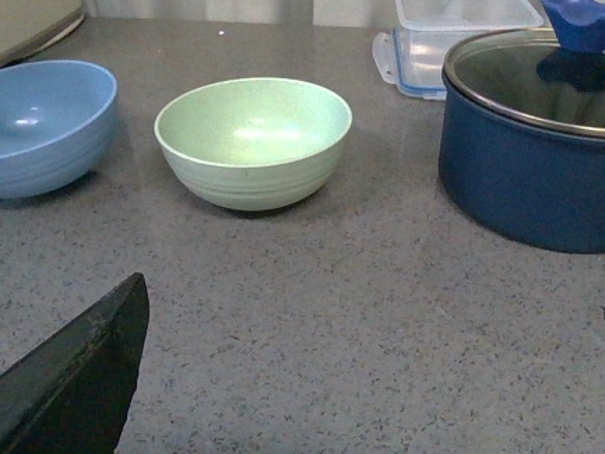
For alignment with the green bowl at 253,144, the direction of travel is left.
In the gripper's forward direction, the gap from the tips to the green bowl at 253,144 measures 12.1 in.
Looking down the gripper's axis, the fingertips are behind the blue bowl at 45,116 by 13.0 in.
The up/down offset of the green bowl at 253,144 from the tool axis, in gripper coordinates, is 5.3 in down.
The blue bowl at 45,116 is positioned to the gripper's left.
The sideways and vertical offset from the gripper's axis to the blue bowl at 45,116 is 9.1 in left and 4.7 in down.
